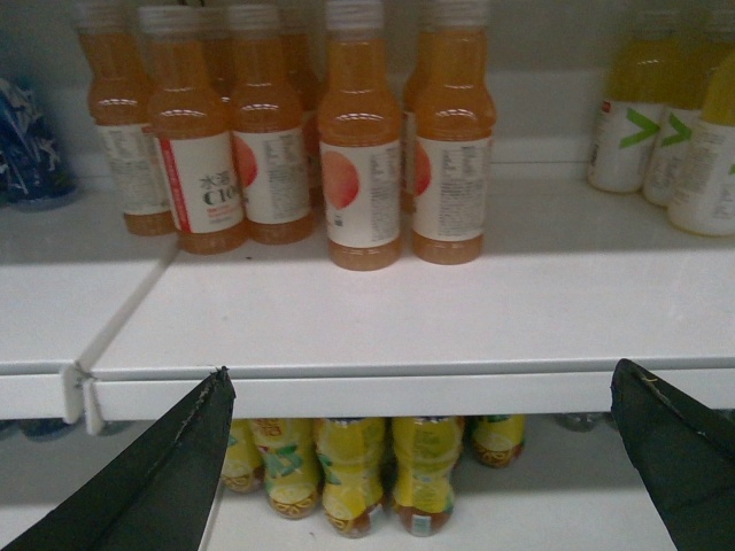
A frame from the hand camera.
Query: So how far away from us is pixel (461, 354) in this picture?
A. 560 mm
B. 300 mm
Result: B
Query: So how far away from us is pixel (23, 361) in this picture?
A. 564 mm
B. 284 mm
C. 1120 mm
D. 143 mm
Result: B
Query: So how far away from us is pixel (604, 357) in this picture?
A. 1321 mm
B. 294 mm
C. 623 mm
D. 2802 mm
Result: B
